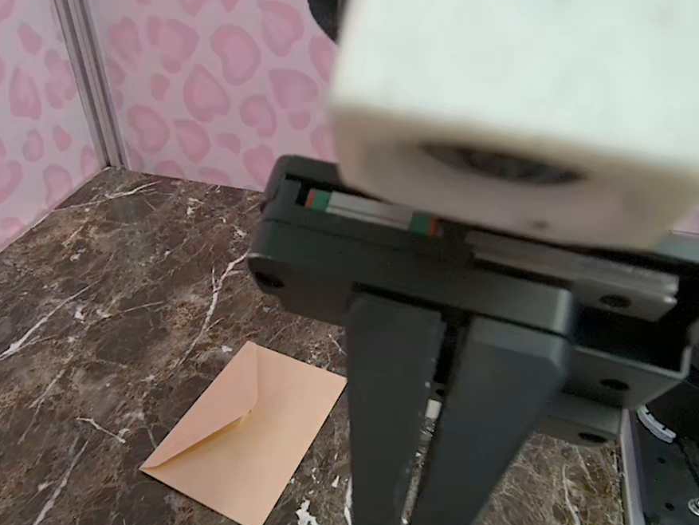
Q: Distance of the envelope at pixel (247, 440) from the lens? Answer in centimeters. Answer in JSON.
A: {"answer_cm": 45.6}
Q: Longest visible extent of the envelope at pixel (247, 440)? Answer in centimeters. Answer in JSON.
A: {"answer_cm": 15.5}
